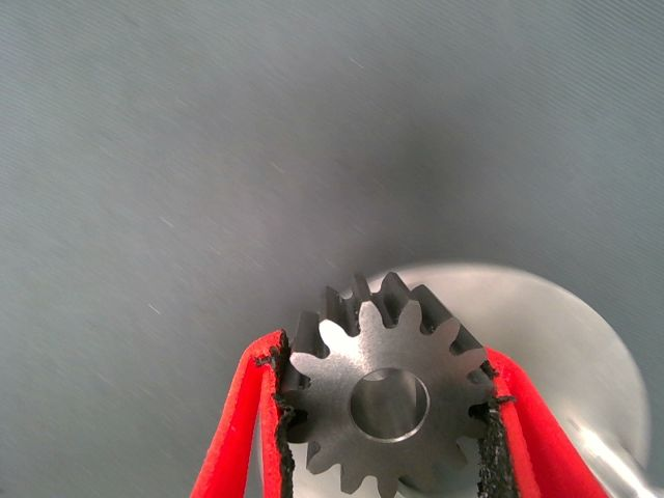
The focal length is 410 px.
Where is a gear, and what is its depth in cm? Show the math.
Location: (386, 381)
Edge pixels: (368, 474), (410, 291)
Span in the image = √((410 - 368)² + (474 - 291)²) = 188 px
Physical span ≈ 3.7 cm
Distance = focal length · physical span / span in the image = 410 · 3.7 / 188 = 8.1 cm
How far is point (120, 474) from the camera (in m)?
0.145
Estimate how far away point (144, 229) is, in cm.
12.6
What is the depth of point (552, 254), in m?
0.132
